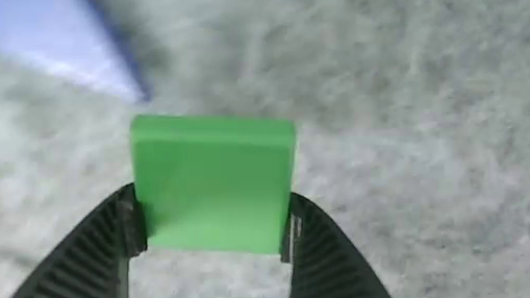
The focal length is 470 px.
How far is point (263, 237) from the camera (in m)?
0.113
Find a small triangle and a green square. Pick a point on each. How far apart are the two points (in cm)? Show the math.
Small triangle: pixel (25, 8), depth ≈ 11.6 cm
Green square: pixel (212, 175), depth ≈ 10.4 cm
Offset across the image ≈ 6.1 cm
Depth offset = 11.6 - 10.4 = 1.2 cm
Total distance = √(offset across the image² + depth offset²) = √(6.1² + 1.2²) = 6.2 cm
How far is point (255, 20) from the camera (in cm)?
12.4
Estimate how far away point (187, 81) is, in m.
0.135
